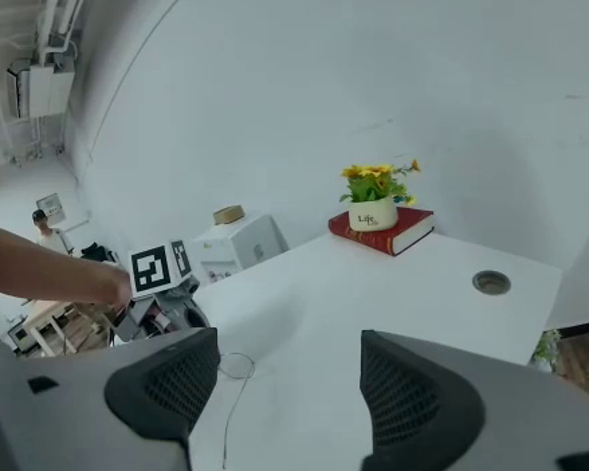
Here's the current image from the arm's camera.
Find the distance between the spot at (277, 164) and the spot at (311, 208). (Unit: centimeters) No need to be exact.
25 cm
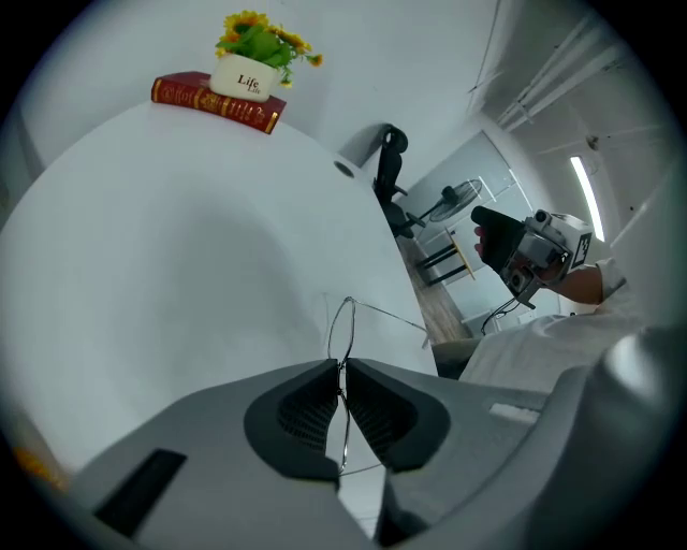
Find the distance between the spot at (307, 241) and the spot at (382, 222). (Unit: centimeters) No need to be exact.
25 cm
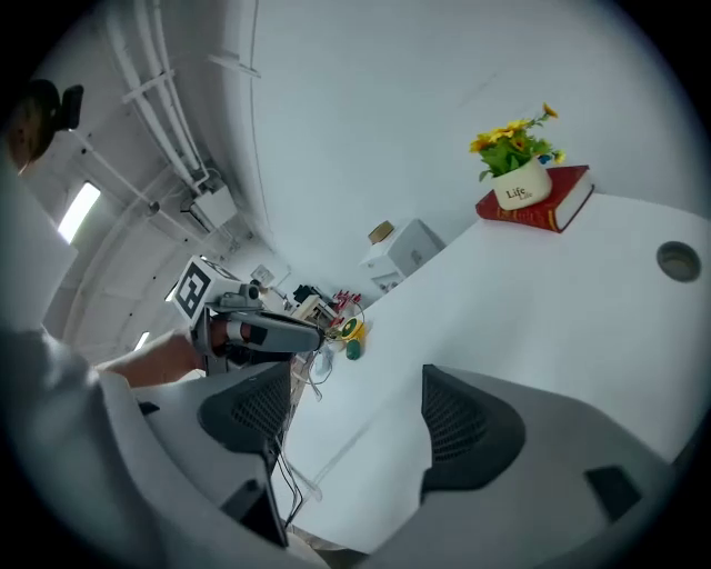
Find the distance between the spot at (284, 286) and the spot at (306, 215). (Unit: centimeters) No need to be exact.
402 cm
